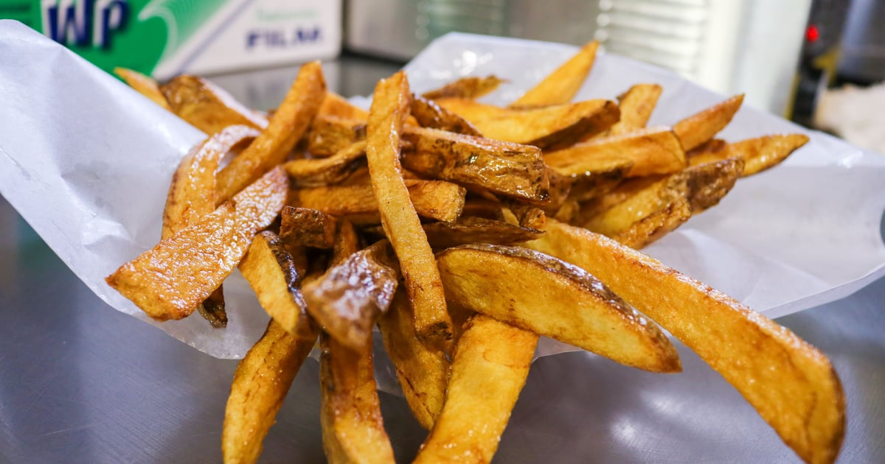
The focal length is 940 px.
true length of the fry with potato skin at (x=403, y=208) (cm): 8.5
